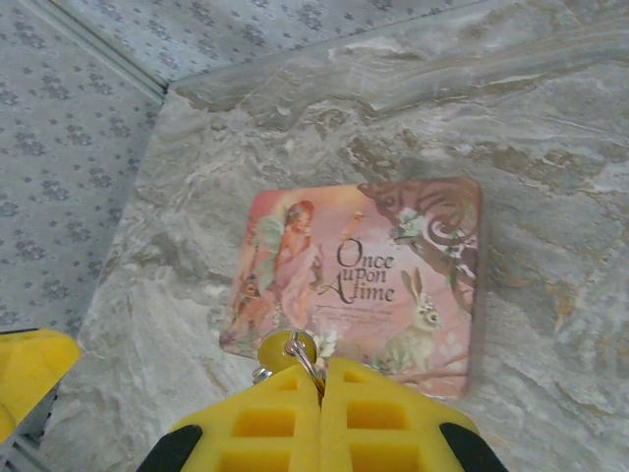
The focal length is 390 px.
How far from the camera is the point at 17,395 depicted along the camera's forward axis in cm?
22.6

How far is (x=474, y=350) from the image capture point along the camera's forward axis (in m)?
0.29

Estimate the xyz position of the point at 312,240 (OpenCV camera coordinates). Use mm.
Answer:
(-4, 4, 380)

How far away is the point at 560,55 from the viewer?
1.316 feet

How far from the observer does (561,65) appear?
0.40m

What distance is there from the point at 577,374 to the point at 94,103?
874 millimetres

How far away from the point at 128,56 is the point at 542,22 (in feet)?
2.42

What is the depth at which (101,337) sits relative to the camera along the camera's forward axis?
0.64m

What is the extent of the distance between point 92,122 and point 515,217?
770 millimetres

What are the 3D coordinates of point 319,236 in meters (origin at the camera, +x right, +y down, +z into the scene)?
(0.004, 0.000, 0.376)

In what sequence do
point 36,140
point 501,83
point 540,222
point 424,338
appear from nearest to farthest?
point 424,338
point 540,222
point 501,83
point 36,140

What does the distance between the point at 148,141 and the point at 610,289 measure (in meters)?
0.86

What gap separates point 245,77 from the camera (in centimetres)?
67.8

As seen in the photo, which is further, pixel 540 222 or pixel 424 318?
pixel 540 222

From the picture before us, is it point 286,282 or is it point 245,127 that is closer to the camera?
point 286,282

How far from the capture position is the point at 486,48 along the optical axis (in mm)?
450

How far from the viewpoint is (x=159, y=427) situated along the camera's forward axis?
1.681ft
